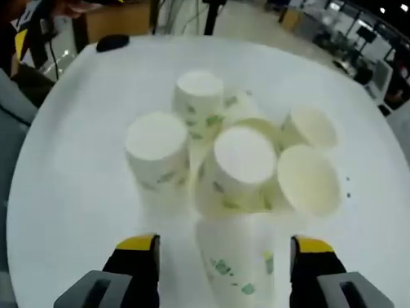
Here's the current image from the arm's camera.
Tell which is farther away: the spot at pixel 270,144 or the spot at pixel 247,248. Answer in a sentence. -> Of the spot at pixel 270,144 and the spot at pixel 247,248, the one farther from the camera is the spot at pixel 270,144.
Tell which is farther away: the spot at pixel 346,90 or the spot at pixel 115,174. Answer in a sentence. -> Of the spot at pixel 346,90 and the spot at pixel 115,174, the one farther from the camera is the spot at pixel 346,90.
Tell which is farther away: the spot at pixel 149,107 or the spot at pixel 193,242. Answer in a sentence. -> Of the spot at pixel 149,107 and the spot at pixel 193,242, the one farther from the camera is the spot at pixel 149,107.
Report the depth value at the spot at pixel 129,90. Measure in cm. Answer in a sentence. -> From the lens, the spot at pixel 129,90 is about 26.7 centimetres away.
Not the pixel distance, the real one: how far is the spot at pixel 270,144 from the spot at pixel 346,90? Measure in cm. Answer in a sentence. -> The spot at pixel 346,90 lies at a distance from the spot at pixel 270,144 of about 61.3 centimetres.
